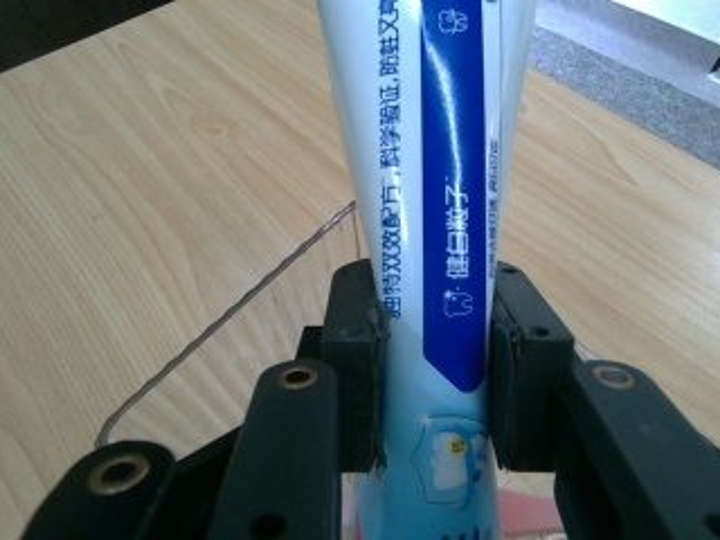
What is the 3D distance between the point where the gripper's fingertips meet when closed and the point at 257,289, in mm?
159

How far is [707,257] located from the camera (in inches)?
9.89

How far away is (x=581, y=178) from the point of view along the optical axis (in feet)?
0.939

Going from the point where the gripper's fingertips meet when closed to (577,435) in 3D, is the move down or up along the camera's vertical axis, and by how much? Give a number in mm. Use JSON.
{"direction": "down", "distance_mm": 17}

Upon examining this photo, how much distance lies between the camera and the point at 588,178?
0.938 feet

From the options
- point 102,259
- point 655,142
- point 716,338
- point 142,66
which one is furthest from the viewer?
point 142,66

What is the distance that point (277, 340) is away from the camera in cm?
23.8

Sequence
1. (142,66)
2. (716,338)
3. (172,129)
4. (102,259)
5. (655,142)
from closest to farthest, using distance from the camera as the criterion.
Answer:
(716,338) → (102,259) → (655,142) → (172,129) → (142,66)

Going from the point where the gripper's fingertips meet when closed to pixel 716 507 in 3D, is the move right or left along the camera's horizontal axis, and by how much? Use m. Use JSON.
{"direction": "right", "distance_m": 0.021}

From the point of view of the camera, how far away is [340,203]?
28.4 centimetres

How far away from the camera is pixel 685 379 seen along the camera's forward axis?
0.711 ft

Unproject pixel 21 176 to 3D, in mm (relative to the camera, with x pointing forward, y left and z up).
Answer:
(310, 209, 58)

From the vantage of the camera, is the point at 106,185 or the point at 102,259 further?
the point at 106,185

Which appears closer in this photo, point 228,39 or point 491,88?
point 491,88

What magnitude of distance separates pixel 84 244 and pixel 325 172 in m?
0.141

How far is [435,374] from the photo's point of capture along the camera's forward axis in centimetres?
8.1

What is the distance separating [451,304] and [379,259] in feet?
0.047

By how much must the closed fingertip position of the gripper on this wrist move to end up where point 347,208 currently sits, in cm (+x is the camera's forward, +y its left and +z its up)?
(17.0, 2.1, 4.2)

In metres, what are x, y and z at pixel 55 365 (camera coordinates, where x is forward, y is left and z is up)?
(0.237, 0.144, -0.045)

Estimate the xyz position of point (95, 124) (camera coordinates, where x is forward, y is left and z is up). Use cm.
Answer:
(33.4, 17.7, 9.7)

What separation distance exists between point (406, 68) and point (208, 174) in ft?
0.815

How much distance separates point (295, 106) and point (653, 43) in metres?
1.431

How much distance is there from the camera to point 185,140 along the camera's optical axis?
1.050 ft

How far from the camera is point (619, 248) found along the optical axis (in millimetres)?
258

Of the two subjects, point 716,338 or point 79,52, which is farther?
point 79,52

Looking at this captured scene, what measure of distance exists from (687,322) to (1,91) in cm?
46.4

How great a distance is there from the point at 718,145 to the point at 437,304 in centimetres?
137.4
